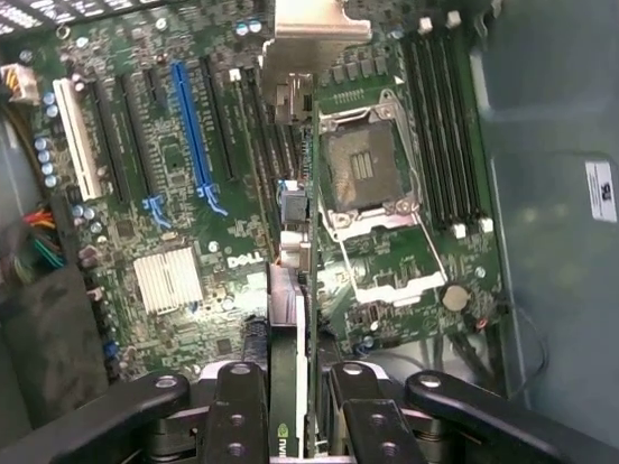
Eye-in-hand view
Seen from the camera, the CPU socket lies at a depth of 0.33 m.
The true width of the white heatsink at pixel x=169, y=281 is 0.05 m.
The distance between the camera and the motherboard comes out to 0.32 m.
